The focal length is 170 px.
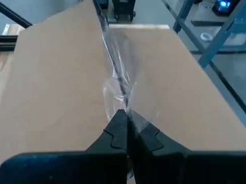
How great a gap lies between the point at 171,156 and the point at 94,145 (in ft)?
0.094

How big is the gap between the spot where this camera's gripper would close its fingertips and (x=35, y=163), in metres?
0.079

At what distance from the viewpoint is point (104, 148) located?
0.197ft

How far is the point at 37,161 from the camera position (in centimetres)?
3.4

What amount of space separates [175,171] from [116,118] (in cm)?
4.9

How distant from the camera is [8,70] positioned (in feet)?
1.742

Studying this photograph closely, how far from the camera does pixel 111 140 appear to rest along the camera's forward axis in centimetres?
6.6

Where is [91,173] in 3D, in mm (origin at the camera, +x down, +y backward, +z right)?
(18, -36, -7)

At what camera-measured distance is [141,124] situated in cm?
8.3

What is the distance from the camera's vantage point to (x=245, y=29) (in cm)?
127.6

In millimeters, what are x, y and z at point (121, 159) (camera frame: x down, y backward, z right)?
(15, -35, 0)

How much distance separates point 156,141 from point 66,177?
0.134ft

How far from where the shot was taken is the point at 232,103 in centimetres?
182.1

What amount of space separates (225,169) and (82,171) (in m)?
0.032

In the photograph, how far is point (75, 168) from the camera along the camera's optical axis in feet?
0.114

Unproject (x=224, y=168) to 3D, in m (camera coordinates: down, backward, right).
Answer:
(0.017, -0.038, 0.022)

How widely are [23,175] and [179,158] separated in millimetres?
38

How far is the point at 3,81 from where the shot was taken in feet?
1.643

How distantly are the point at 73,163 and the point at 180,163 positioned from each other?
2.7cm
